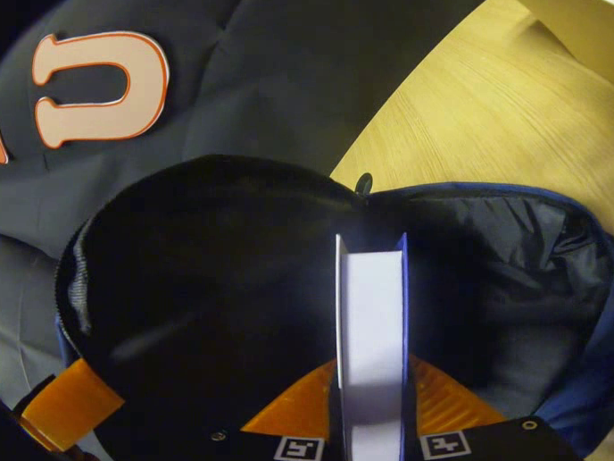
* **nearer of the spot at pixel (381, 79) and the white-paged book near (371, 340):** The white-paged book near (371, 340).
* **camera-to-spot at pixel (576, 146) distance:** 0.15 m.
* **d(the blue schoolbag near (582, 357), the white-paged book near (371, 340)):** 0.14 m.
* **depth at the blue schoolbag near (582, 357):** 0.10 m.
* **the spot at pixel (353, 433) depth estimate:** 0.11 m.
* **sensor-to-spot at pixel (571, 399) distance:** 0.09 m.
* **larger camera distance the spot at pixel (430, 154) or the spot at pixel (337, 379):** The spot at pixel (430, 154).
